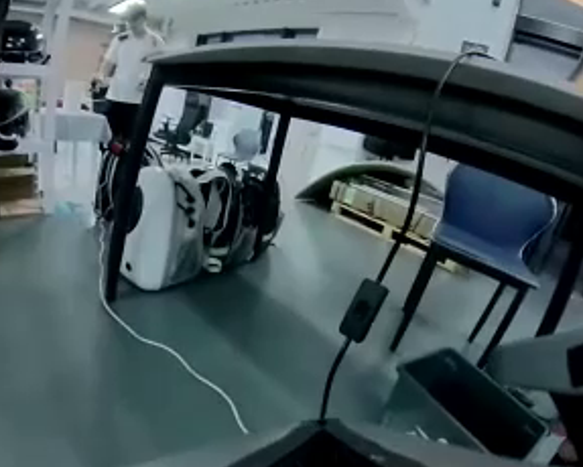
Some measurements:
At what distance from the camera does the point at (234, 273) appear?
About 1277 mm from the camera.
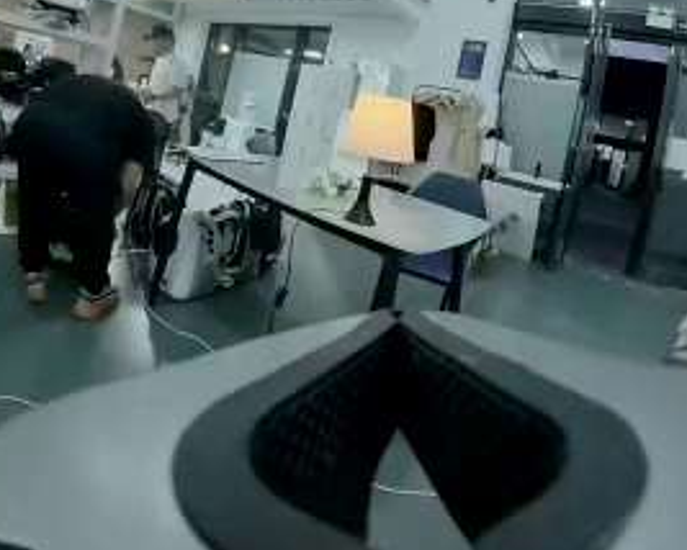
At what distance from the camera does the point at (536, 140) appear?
About 3549 mm from the camera.
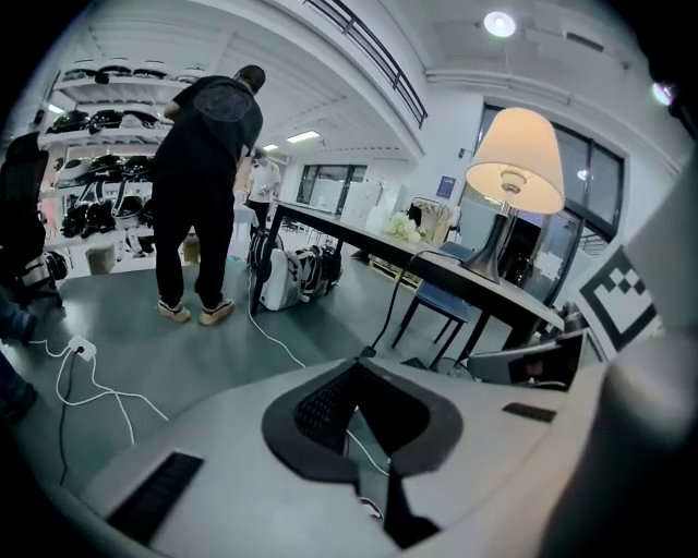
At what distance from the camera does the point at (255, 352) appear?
About 749 mm from the camera.
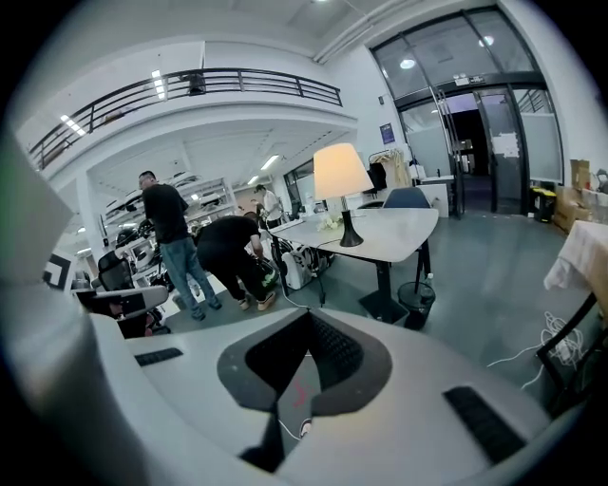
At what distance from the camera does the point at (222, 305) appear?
About 1582 mm from the camera.
